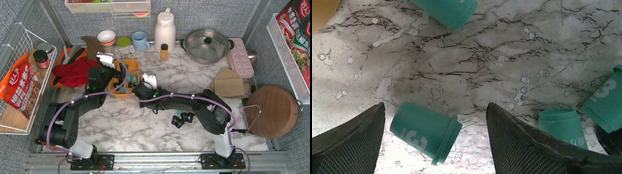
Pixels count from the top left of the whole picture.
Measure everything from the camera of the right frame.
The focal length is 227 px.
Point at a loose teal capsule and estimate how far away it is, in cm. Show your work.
Location: (426, 132)
Edge pixels: (394, 114), (452, 144)
Span in pixels = √((452 - 394)² + (144 - 114)²) = 65 px
Actual span ≈ 4.2 cm
Depth = focal length · actual span / span in pixels = 227 · 4.2 / 65 = 14.7 cm
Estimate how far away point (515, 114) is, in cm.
17.3
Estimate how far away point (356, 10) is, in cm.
16.1
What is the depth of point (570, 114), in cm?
14.9
